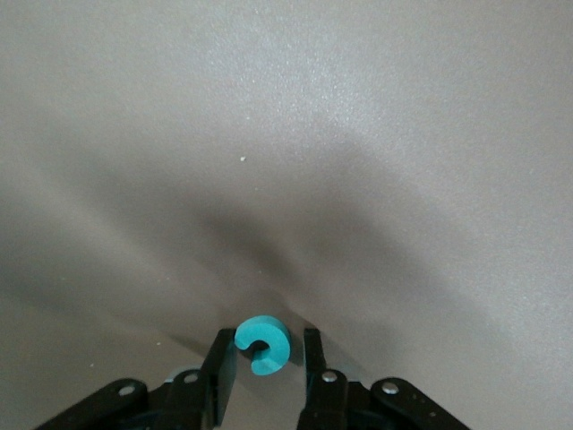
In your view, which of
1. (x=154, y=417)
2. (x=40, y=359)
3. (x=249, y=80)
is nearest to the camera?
(x=154, y=417)

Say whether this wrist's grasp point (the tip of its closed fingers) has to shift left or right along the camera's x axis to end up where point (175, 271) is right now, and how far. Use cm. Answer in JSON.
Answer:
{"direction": "left", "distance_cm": 4.0}

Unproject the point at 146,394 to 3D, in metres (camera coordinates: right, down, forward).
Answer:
(-0.046, 0.057, 0.112)

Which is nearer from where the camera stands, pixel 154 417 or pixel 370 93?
pixel 154 417

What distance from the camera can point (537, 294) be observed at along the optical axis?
15.2 cm

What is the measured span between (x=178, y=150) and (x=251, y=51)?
0.048 m

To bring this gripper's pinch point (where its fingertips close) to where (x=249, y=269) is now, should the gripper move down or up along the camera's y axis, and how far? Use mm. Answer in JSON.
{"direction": "up", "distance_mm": 40}

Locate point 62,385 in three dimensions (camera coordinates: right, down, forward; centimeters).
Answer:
(-10.8, 8.0, 16.4)

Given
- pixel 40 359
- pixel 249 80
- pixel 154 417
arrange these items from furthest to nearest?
pixel 40 359 → pixel 249 80 → pixel 154 417

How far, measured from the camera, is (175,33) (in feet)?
0.436

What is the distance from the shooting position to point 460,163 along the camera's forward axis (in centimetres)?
14.1

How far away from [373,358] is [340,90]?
11.9cm

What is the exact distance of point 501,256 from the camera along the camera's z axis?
149mm

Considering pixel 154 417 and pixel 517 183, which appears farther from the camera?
pixel 517 183

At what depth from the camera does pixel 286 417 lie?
0.166 meters

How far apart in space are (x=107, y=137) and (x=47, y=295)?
0.077m

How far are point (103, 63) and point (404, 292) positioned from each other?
0.513ft

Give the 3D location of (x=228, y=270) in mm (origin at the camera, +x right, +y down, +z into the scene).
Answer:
(-27, 23, 152)

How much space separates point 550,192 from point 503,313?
5.6 cm

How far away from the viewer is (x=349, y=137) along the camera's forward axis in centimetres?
14.0

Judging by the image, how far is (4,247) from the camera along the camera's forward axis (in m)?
0.151

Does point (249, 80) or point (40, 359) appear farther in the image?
point (40, 359)

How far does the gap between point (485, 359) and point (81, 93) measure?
21.0cm

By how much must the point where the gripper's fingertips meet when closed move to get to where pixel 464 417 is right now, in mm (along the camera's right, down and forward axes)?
(95, 33, 1)

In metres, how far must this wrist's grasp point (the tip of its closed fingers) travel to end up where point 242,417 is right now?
0.036

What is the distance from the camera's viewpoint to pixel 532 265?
150 mm

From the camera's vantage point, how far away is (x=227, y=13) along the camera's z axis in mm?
131
